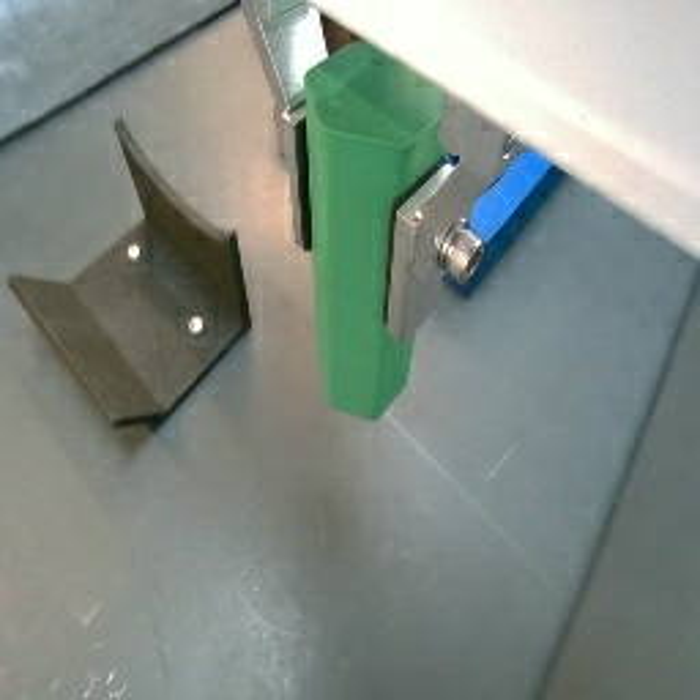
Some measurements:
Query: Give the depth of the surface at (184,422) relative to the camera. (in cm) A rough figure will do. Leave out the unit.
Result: 28
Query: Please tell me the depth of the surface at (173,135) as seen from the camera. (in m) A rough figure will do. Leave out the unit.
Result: 0.40
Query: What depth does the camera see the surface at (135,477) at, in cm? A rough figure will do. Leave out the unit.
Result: 27
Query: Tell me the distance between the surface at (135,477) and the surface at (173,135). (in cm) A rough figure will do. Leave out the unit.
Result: 25
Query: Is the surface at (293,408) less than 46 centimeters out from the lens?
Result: Yes.
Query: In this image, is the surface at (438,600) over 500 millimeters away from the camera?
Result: No.
